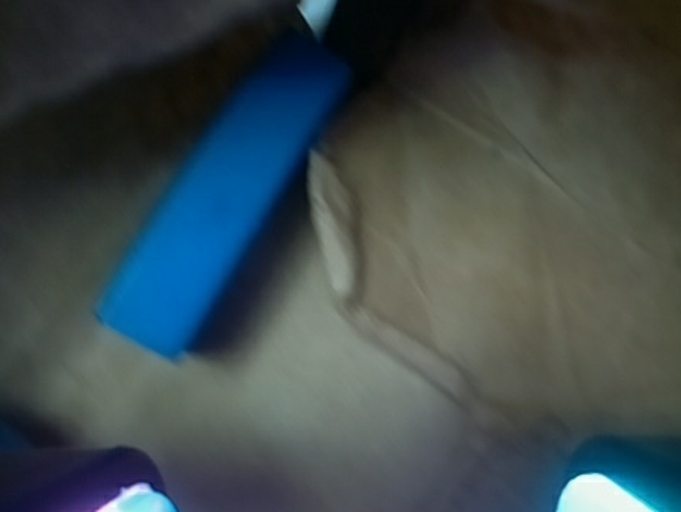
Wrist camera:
The estimated depth of the point at (x=600, y=220) from the camera is 11 centimetres.
The camera sees the point at (x=474, y=235) at a depth of 11 centimetres.
The camera sees the point at (x=229, y=185) at a depth of 9 centimetres.
The point at (x=53, y=397) lies at roughly 10 centimetres from the camera.
The point at (x=330, y=497) lies at roughly 9 centimetres from the camera.
